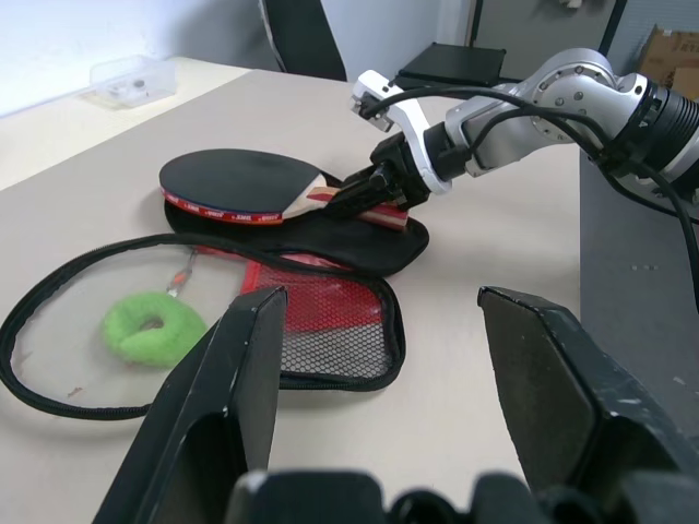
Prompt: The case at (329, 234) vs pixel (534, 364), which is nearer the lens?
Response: pixel (534, 364)

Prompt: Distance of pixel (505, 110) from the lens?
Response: 30.8cm

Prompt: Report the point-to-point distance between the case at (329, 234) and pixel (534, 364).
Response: 32.4cm

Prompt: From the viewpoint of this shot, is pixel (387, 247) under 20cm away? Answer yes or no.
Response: no

